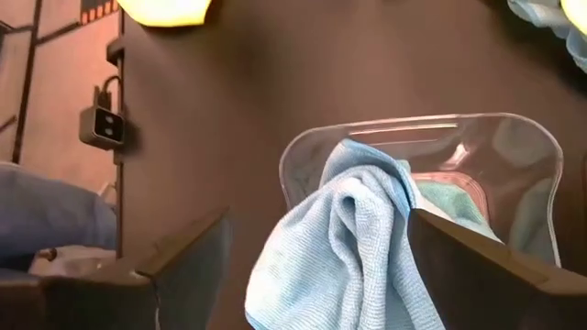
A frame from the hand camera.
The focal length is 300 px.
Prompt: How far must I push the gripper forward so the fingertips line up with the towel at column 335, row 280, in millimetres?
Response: 59 mm

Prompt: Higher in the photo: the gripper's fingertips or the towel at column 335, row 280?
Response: the gripper's fingertips

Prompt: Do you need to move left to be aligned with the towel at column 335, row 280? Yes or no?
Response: no

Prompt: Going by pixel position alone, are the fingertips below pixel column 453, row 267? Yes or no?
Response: no

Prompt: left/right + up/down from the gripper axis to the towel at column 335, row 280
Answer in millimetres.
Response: 16 mm right / 81 mm down

